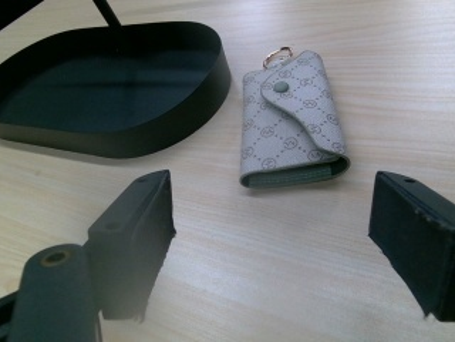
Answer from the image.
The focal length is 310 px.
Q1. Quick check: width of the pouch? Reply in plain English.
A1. I'd put it at 6.3 cm.

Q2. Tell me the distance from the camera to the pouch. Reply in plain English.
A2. Maybe 19.1 cm.

